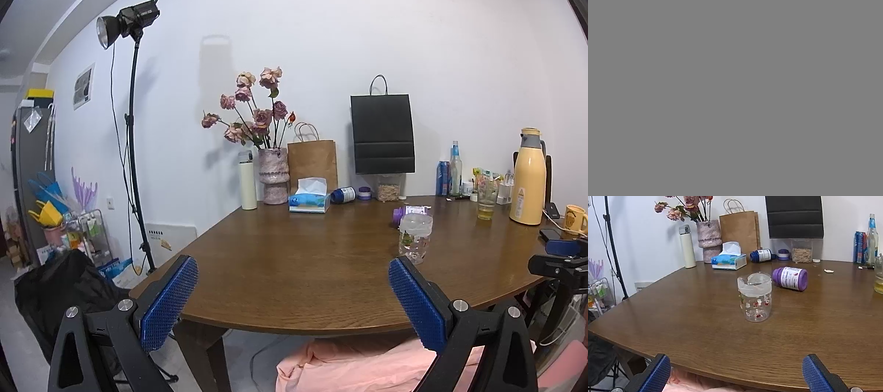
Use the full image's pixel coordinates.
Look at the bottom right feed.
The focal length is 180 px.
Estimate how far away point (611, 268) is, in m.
1.515
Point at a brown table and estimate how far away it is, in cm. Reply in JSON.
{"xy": [797, 339], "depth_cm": 31.4}
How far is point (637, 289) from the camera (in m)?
1.481
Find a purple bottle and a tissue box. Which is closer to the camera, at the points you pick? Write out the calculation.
Purple bottle: pixel (790, 278), depth ≈ 49.2 cm
Tissue box: pixel (729, 260), depth ≈ 77.0 cm
Depths: 49.2 < 77.0
Closer: purple bottle
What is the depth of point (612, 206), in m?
1.165
